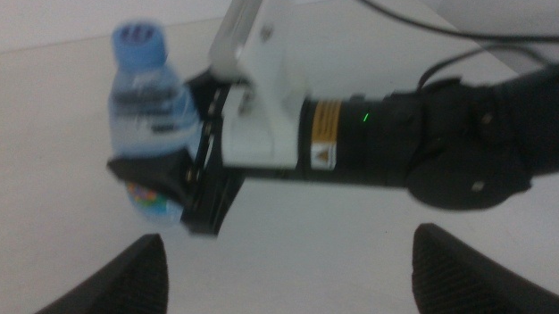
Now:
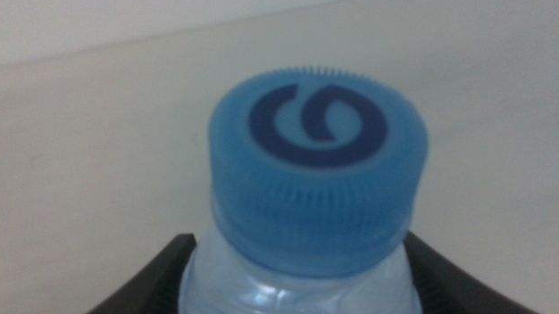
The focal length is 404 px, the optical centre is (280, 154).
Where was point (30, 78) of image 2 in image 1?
out of view
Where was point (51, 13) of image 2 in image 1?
out of view
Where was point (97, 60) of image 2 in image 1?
[16, 61]
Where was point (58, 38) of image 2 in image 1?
out of view
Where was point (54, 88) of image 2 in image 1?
out of view
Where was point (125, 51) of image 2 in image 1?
[38, 54]
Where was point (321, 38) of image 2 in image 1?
[198, 47]
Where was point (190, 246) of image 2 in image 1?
on the gripper
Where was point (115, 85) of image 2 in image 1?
[32, 81]
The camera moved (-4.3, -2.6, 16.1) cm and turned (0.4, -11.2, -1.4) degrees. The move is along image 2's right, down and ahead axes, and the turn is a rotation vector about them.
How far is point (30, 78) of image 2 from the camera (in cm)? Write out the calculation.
Match in image 1: out of view, so can't triangulate
Depth ≈ 36.8 cm
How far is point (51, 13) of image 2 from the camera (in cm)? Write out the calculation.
Match in image 1: out of view, so can't triangulate
Depth ≈ 35.0 cm
